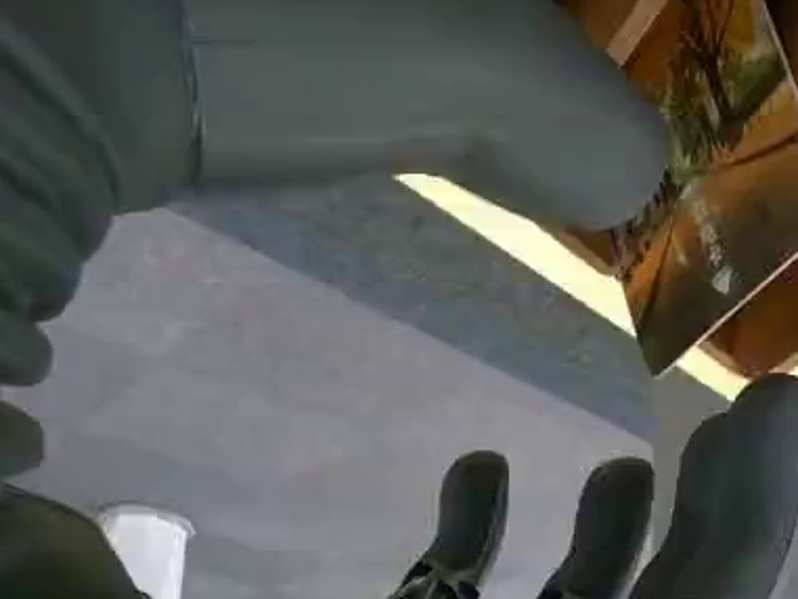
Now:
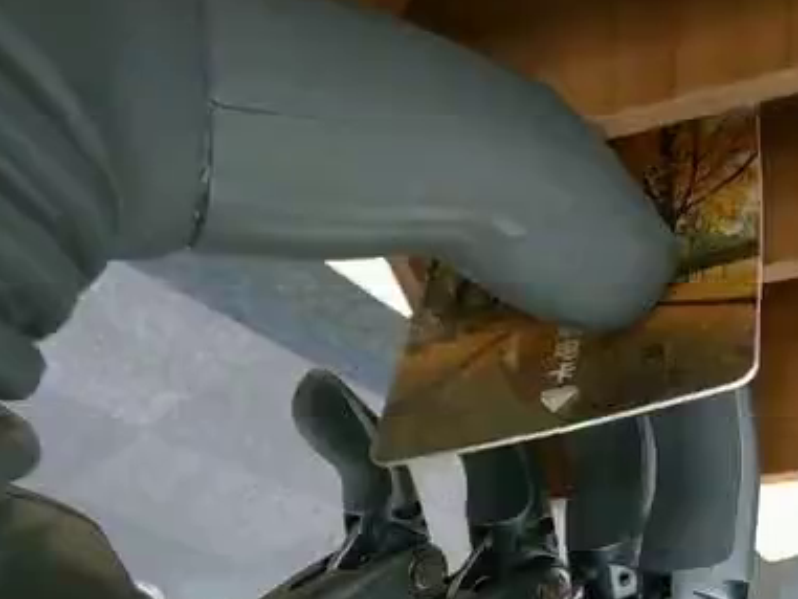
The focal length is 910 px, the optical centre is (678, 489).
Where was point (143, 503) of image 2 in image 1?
[167, 434]
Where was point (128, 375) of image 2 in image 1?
[141, 304]
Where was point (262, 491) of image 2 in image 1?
[283, 416]
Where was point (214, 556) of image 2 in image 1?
[241, 483]
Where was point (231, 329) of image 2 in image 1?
[239, 252]
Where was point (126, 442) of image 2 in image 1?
[145, 373]
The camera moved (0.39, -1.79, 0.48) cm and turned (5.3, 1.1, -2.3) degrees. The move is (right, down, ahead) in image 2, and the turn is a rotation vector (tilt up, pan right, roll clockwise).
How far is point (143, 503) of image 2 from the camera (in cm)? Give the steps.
Match in image 1: (167, 434)
Lens distortion: small
Corrected for the turn = (167, 434) rotated by (-5.3, -1.1, 2.3) degrees = (146, 497)
Shift in y = 497 - 503 = -6 px, too small to triangulate
Depth by eye: about 221.3 cm
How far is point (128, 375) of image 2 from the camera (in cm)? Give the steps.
Match in image 1: (141, 304)
Lens distortion: small
Corrected for the turn = (141, 304) rotated by (-5.3, -1.1, 2.3) degrees = (132, 367)
Shift in y = 367 - 375 = -8 px, too small to triangulate
Depth by eye: about 176.3 cm
